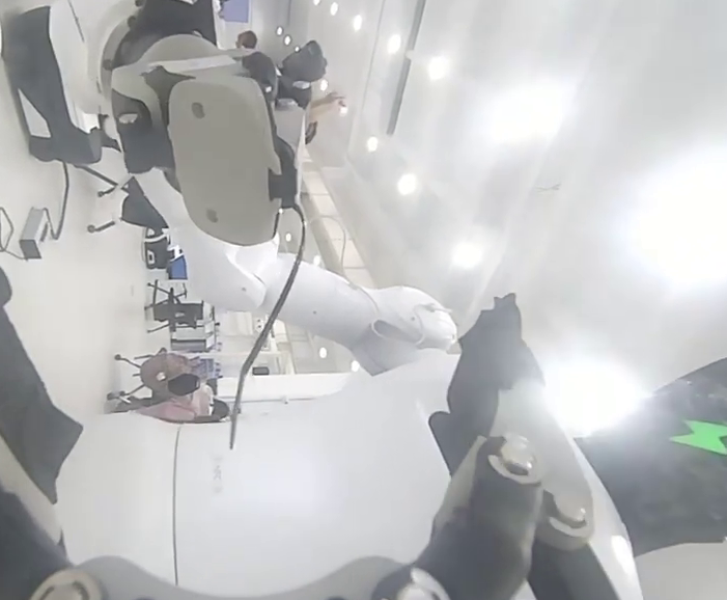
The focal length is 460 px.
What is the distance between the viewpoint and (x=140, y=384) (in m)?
3.612

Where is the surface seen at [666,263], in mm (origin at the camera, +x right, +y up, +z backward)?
(2176, 284, -4170)

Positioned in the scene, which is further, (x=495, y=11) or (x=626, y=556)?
(x=495, y=11)

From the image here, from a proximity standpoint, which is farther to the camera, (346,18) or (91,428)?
(346,18)

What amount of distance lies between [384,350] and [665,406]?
30.3cm

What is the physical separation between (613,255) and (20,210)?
4431 millimetres

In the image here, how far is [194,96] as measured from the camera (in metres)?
0.146

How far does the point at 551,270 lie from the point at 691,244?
42.12 inches

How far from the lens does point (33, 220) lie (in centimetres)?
201.8

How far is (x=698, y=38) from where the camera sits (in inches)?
154.49

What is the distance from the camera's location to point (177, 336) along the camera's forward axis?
14.111ft

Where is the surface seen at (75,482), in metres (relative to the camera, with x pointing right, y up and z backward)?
(-0.249, -0.159, -0.354)

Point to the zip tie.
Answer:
[262,338]

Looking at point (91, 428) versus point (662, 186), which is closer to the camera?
point (91, 428)

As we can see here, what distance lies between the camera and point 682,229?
4.077 metres

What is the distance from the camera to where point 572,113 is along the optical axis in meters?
4.631

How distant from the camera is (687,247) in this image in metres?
4.068

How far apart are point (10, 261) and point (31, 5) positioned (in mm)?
1413
